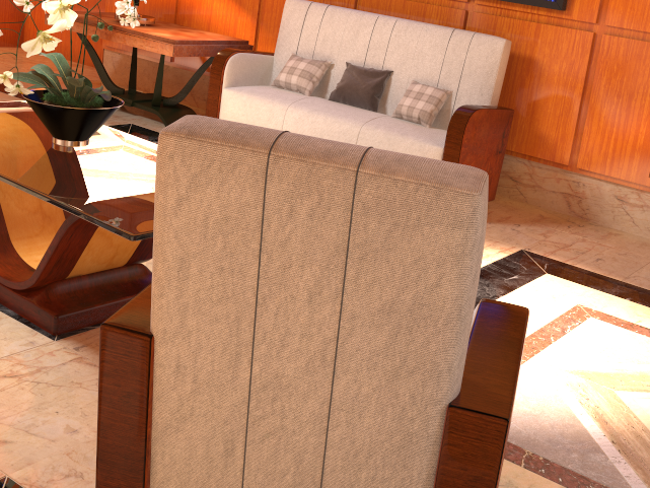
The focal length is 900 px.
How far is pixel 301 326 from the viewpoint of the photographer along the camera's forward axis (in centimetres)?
152

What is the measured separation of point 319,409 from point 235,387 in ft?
0.51

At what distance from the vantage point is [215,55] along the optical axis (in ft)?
18.8

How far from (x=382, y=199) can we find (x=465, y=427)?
16.2 inches

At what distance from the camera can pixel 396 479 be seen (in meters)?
1.59

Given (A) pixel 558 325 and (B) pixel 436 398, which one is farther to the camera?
(A) pixel 558 325

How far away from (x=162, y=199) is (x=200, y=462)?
1.67 ft

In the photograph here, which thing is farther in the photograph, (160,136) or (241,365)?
(241,365)

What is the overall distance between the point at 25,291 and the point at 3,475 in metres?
0.92

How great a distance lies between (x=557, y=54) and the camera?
4.88 m

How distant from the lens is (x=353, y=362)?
152 cm

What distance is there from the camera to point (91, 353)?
2769 mm

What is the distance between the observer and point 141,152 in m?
3.15

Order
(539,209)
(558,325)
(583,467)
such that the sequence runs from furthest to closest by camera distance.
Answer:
1. (539,209)
2. (558,325)
3. (583,467)

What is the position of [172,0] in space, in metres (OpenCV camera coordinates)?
(-1.13, -1.80, 6.58)

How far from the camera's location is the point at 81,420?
2.41 m

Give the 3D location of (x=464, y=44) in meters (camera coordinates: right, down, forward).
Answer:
(0.78, -1.11, 4.91)

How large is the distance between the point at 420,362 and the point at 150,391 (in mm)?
508

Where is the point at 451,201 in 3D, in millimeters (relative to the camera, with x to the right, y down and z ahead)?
(192, -64, 1355)

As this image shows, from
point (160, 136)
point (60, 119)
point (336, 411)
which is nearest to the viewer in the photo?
point (160, 136)

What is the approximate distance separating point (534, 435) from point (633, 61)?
107 inches

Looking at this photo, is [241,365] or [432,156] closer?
[241,365]

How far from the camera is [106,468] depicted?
175 centimetres
